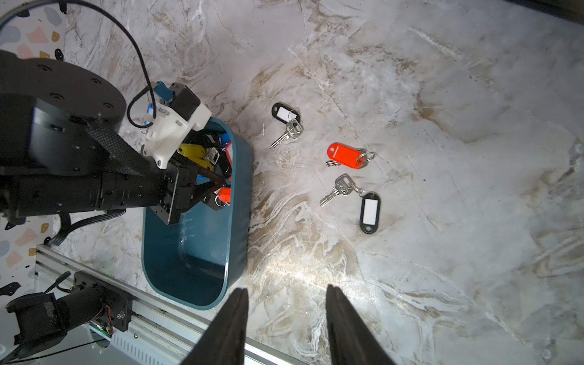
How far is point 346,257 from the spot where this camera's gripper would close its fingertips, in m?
0.196

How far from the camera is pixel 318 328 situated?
283mm

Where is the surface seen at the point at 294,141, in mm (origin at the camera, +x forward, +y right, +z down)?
(300, 10, -54)

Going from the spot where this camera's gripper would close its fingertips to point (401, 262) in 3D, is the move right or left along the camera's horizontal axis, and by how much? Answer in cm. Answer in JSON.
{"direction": "right", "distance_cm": 13.7}

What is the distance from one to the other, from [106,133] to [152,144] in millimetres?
74

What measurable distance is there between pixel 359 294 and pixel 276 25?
1.239 ft

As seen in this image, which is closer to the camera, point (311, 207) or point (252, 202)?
point (311, 207)

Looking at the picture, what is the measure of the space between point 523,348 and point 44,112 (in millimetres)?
453

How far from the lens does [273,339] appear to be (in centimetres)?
30.7

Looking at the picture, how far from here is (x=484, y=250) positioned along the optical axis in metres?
0.219

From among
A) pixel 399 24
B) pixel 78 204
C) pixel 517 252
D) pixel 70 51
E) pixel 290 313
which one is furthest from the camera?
pixel 70 51

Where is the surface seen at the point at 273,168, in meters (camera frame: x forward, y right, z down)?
(0.311, -0.021, -0.018)

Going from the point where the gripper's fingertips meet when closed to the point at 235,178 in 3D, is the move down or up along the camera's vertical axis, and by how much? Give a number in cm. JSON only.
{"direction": "up", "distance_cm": 5.4}

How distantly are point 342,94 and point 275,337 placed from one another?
340mm

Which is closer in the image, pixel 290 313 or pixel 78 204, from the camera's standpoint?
pixel 78 204

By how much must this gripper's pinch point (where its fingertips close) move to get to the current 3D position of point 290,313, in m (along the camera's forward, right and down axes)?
(0.202, 0.004, 0.128)

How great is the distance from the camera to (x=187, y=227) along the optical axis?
36.8cm

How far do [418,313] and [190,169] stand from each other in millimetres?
309

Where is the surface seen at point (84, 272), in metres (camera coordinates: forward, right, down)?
(0.488, -0.484, 0.202)

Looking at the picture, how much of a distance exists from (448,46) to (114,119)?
341 mm

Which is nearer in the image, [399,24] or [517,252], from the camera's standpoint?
[517,252]

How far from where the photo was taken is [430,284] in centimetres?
23.6

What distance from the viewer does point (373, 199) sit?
25.6 centimetres

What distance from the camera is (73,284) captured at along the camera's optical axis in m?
0.488

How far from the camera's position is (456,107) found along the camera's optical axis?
23.0 cm

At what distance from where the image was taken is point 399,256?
0.813 feet

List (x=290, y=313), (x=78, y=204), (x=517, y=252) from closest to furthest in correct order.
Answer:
(x=78, y=204) < (x=517, y=252) < (x=290, y=313)
